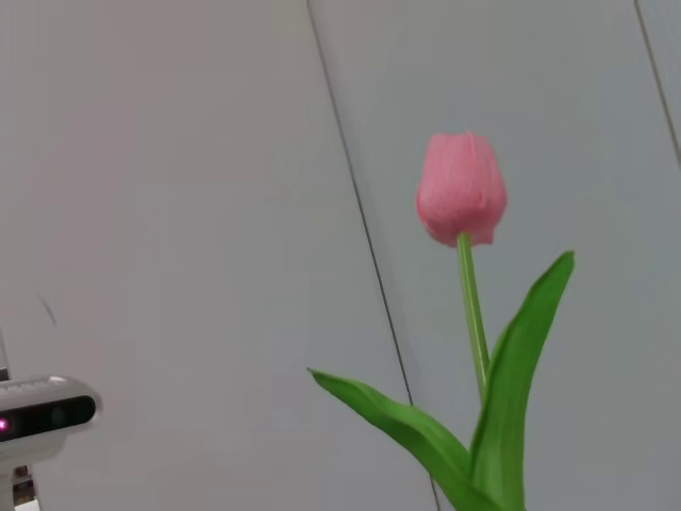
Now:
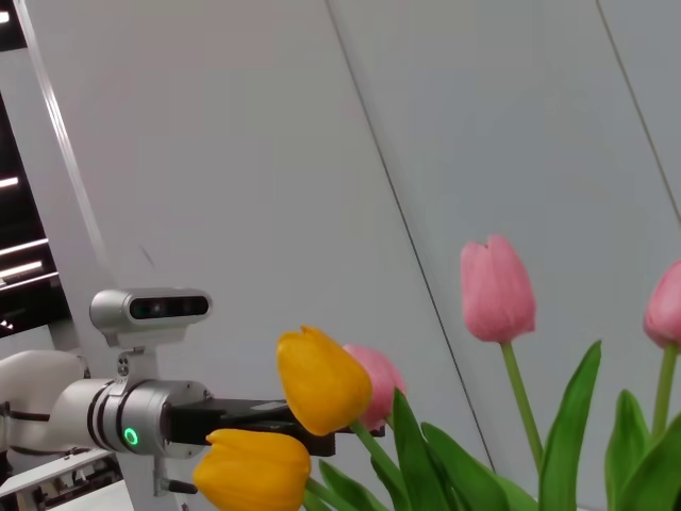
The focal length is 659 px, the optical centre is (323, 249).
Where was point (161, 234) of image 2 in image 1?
[71, 282]
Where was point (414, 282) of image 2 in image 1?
[387, 358]
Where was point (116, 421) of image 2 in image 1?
out of view
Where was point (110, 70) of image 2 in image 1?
[23, 70]
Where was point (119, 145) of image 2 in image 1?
[27, 166]
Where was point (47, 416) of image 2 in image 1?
out of view
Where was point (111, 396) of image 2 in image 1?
out of view
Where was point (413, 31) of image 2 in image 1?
[410, 52]
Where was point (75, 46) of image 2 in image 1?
out of view
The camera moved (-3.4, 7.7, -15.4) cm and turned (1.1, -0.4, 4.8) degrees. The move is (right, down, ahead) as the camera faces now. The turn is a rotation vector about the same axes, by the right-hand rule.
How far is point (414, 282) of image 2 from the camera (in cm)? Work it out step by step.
Match in image 1: (387, 358)
Lens distortion: small
With the camera's turn undone = (387, 358) rotated by (-1.1, 0.4, -4.8) degrees = (401, 365)
Disparity in y = 365 - 282 = 83 px
Pixels from centre = 365 - 249 = 116 px
Depth = (focal length × move down - pixels from centre × move ahead) / disparity = (659 × 7.7 - 116 × (-15.4)) / 83 = (5074.3 - (-1786.4)) / 83 = 6860.7 / 83 = 82.7 cm
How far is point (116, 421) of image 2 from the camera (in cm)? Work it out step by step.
Match in image 1: out of view, so can't triangulate
Depth ≈ 54.3 cm
